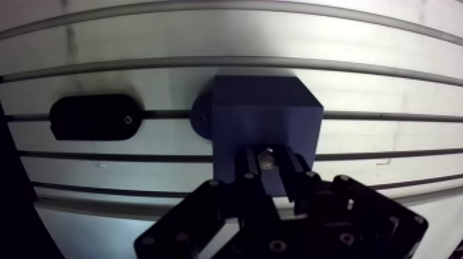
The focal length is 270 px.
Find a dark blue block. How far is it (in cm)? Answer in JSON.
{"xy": [267, 111], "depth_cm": 16.7}
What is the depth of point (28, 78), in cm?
22.5
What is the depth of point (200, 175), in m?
0.280
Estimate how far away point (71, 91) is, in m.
0.233
